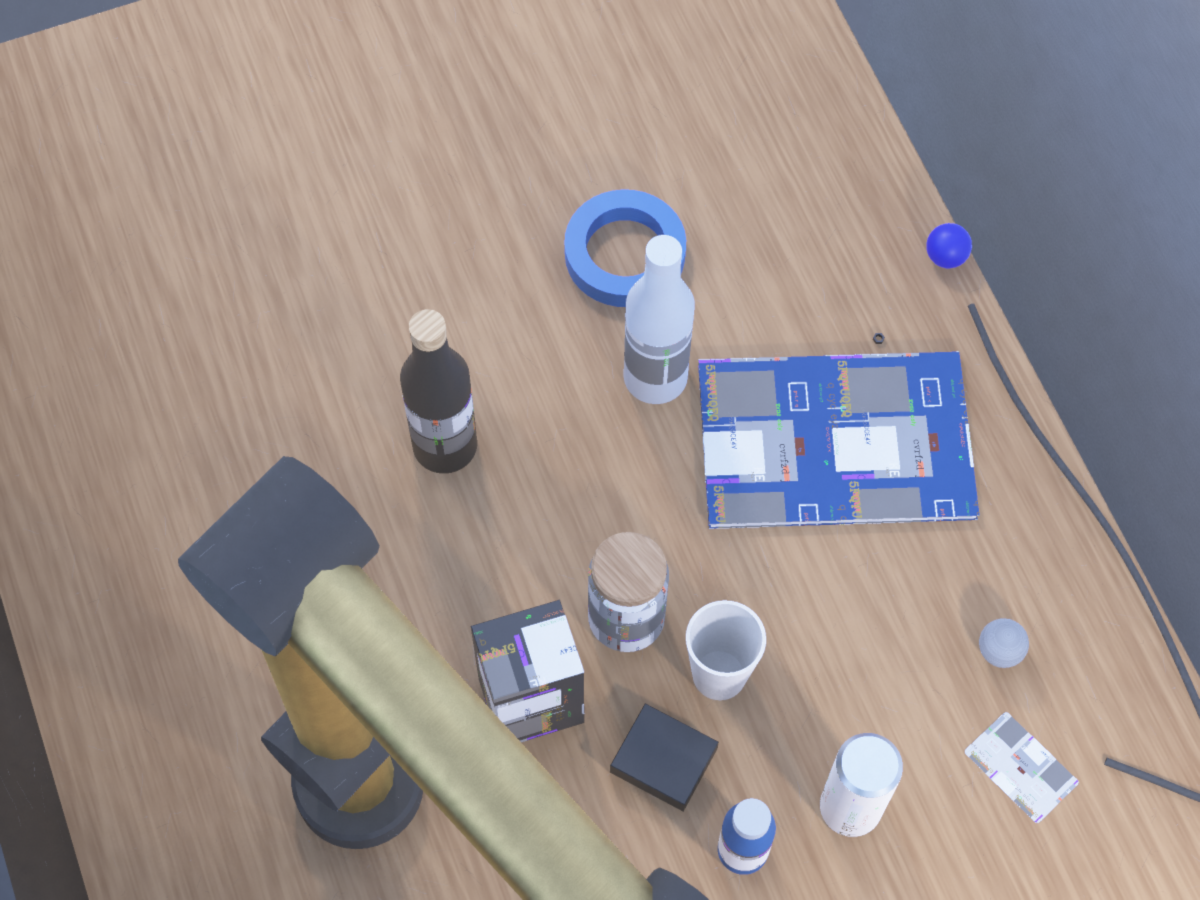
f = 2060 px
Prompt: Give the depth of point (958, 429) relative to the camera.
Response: ~1.89 metres.

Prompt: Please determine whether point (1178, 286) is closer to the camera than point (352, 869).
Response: Nope.

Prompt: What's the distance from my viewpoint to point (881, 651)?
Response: ~1.82 metres.

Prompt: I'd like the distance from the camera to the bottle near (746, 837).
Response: ~1.65 metres.

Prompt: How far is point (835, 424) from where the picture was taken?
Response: ~1.90 metres.

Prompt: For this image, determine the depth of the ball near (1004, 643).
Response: ~1.78 metres.

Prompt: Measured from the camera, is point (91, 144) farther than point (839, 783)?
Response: Yep.

